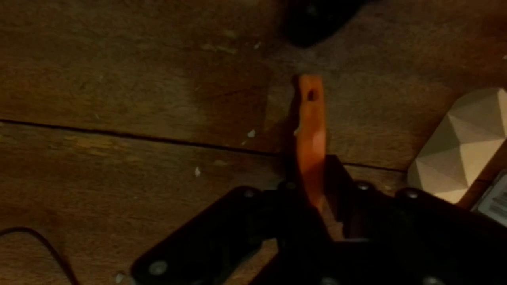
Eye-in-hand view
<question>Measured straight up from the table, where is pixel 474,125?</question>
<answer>~1.7 centimetres.</answer>
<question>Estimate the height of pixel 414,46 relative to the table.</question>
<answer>~0.0 centimetres.</answer>
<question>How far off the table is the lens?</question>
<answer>~16.7 centimetres.</answer>
